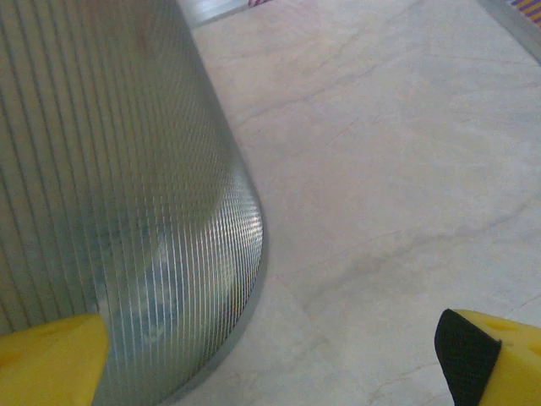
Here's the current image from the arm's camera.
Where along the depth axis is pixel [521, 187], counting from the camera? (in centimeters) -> 20.3 centimeters
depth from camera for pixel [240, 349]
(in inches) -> 7.9 inches
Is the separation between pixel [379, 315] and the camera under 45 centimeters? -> Yes
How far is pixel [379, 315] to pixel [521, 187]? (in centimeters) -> 12.0 centimeters
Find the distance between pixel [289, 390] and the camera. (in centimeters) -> 18.2 centimeters
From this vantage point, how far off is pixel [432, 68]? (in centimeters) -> 27.3 centimeters
